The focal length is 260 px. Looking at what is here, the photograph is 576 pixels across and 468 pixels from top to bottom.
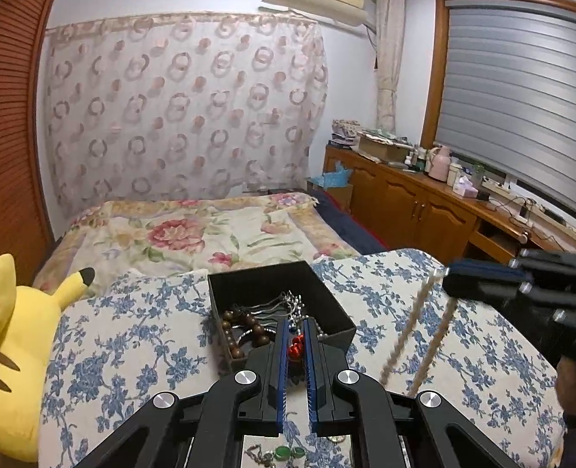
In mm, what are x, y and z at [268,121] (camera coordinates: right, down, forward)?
(-166, -918, 2018)

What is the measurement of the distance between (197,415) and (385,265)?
0.451 m

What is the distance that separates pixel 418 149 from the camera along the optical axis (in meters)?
1.814

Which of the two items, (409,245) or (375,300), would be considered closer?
(375,300)

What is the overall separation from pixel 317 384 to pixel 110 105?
2.146 metres

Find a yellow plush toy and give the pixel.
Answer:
(5, 354)

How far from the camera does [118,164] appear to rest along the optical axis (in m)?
1.661

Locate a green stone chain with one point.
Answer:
(284, 455)

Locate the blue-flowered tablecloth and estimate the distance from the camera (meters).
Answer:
(125, 354), 0.238 meters

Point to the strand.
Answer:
(409, 325)

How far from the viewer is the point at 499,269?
115 mm

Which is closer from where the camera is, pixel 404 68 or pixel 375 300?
pixel 375 300

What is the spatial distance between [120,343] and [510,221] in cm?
161.8

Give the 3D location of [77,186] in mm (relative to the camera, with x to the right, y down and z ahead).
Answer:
(-1646, -416, 1559)

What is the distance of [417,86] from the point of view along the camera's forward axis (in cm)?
175.0

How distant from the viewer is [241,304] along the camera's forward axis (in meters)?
0.325

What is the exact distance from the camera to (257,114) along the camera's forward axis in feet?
6.427

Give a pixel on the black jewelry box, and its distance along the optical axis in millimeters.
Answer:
(331,301), 287 millimeters

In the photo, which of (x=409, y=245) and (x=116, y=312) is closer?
(x=116, y=312)

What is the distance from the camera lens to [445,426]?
47 millimetres

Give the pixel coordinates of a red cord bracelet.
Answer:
[295,346]

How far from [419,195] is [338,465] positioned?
1603 millimetres

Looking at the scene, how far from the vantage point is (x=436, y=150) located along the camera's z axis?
1.539 meters
